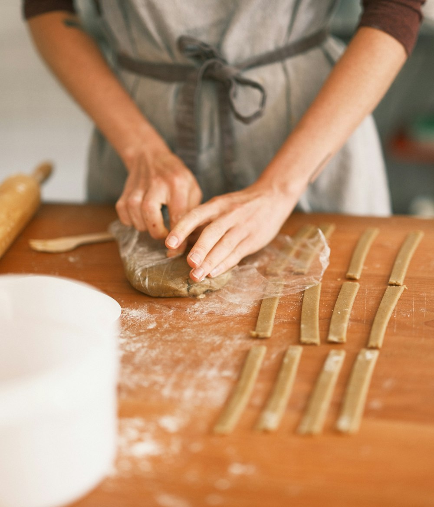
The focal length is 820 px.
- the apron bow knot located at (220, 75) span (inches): 7
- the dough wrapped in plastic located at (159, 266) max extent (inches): 6
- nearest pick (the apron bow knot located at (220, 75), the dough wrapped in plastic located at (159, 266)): dough wrapped in plastic
